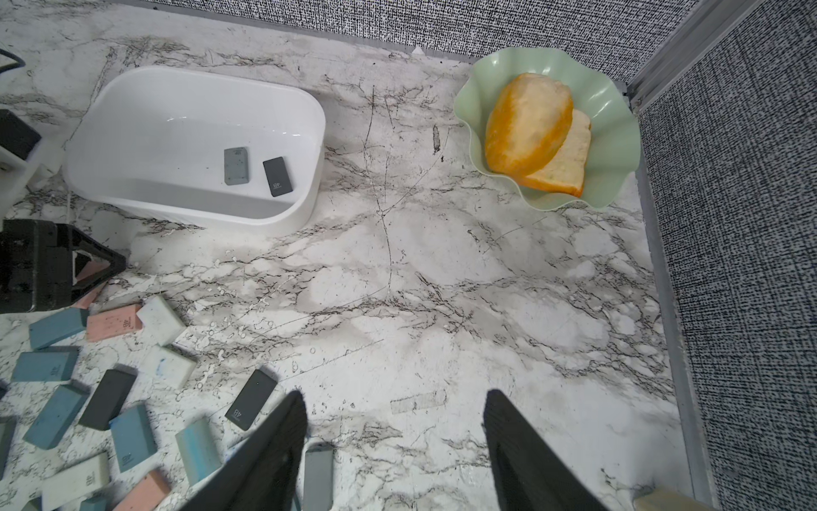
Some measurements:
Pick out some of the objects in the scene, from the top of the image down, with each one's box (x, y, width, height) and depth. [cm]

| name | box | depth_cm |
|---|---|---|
| green scalloped bowl | [454, 48, 187, 163] | 35.6 |
| white plastic basin | [64, 66, 262, 170] | 37.4 |
| bread slice | [485, 73, 88, 103] | 32.4 |
| bread slice | [515, 110, 76, 87] | 34.5 |
| black rectangular block | [263, 157, 30, 40] | 35.7 |
| white rectangular block | [146, 346, 50, 44] | 28.0 |
| black rectangular block | [79, 369, 57, 62] | 26.7 |
| black rectangular block | [226, 370, 51, 61] | 28.0 |
| blue rectangular block | [109, 404, 48, 68] | 25.9 |
| blue rectangular block | [175, 418, 46, 68] | 25.6 |
| white rectangular block | [42, 452, 68, 59] | 24.7 |

